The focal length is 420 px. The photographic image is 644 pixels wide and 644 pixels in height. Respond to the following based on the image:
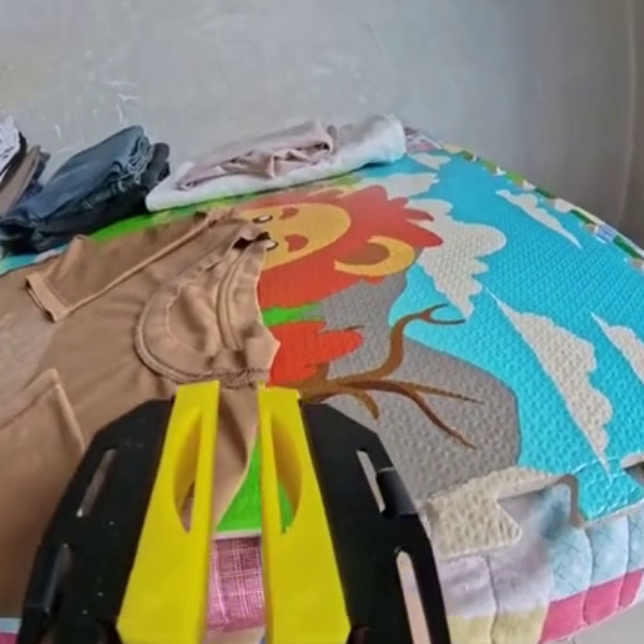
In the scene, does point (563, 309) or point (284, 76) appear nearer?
point (563, 309)

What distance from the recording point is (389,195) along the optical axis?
23.49 inches

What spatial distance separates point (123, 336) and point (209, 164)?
1.650 ft

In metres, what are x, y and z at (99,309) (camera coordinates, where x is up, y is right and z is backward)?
(0.021, -0.251, -0.430)

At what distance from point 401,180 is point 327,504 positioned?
65.0 centimetres

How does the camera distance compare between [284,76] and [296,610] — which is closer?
[296,610]

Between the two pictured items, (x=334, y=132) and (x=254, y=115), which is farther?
(x=254, y=115)

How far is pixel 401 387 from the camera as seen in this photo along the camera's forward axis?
0.888 ft

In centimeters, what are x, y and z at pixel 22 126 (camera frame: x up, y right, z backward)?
(57.2, -76.4, -88.0)

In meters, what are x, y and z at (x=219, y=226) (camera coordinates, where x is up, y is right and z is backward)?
(0.132, -0.135, -0.553)

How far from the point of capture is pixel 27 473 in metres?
0.235

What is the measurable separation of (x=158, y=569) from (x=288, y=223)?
1.722 ft

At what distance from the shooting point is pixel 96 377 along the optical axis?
1.054 ft

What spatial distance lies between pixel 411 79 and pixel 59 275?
99.8 centimetres

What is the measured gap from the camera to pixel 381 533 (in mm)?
73

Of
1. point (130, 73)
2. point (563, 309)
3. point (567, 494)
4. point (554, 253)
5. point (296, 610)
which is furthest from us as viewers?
point (130, 73)

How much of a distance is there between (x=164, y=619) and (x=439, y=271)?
38.1 centimetres

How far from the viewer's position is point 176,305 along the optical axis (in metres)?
0.399

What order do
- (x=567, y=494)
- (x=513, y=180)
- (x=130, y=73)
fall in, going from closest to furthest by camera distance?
(x=567, y=494) < (x=513, y=180) < (x=130, y=73)

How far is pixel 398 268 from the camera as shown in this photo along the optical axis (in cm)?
40.8

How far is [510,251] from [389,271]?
5.17 inches

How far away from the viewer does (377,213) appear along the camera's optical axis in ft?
1.778

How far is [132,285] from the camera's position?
464 mm
